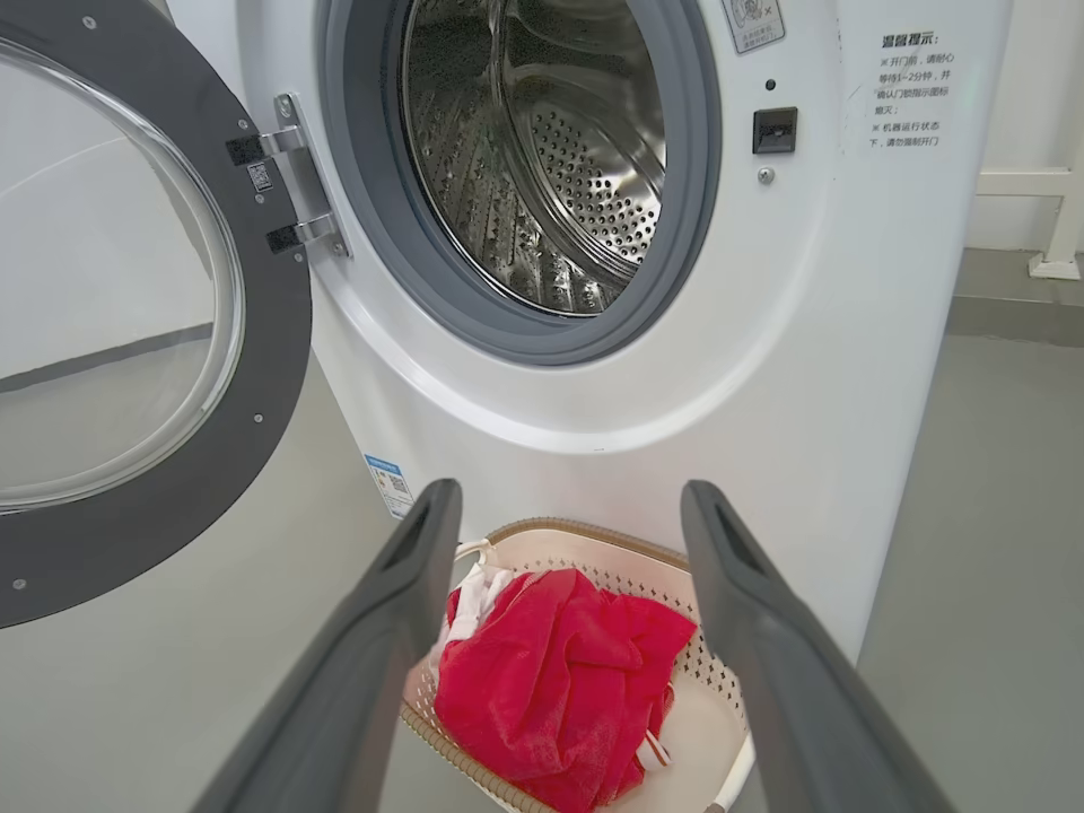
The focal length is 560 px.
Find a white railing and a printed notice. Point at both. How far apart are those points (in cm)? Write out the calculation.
White railing: at (1082, 182), depth: about 88.8 cm
Printed notice: at (917, 77), depth: about 24.1 cm
Gap across the image: about 78.0 cm
Depth gap = 88.8 - 24.1 = 64.7 cm
Straight-line distance = sqrt(gap across the image^2 + depth gap^2) = sqrt(78.0^2 + 64.7^2) = 101.3 cm
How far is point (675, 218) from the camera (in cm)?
35.3
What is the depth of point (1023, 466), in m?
0.727
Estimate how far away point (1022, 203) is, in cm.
99.8
